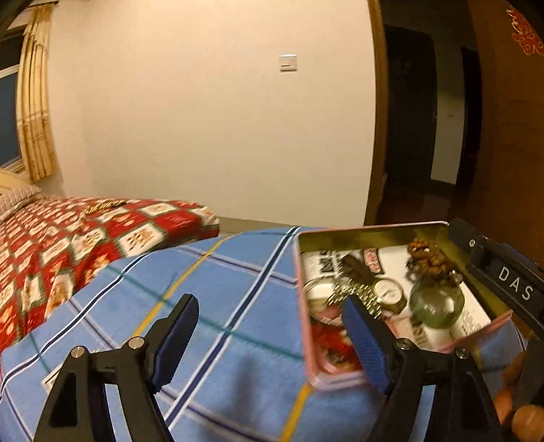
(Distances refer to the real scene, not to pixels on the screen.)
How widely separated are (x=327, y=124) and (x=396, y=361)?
3.833ft

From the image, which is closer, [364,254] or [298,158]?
[364,254]

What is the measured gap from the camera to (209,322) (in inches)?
7.21

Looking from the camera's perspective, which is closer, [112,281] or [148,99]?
[112,281]

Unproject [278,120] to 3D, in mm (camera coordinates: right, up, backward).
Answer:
(34, 537, -1121)

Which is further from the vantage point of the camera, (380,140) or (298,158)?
(298,158)

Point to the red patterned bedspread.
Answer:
(66, 249)

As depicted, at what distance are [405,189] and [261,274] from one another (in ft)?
8.805

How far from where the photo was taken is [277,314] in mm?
193

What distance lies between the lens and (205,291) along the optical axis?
0.702 feet

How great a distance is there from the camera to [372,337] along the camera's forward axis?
73 millimetres

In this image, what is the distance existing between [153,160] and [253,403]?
1.674m

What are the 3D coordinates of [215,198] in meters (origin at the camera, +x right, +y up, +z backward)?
(-0.376, 0.149, -1.458)

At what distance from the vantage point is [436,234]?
0.760 feet

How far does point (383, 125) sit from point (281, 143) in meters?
0.557

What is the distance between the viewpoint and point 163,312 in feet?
0.619

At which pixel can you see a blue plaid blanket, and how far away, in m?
[230, 314], 0.191 m

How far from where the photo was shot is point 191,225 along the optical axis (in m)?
0.436

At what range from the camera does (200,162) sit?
1.356 meters
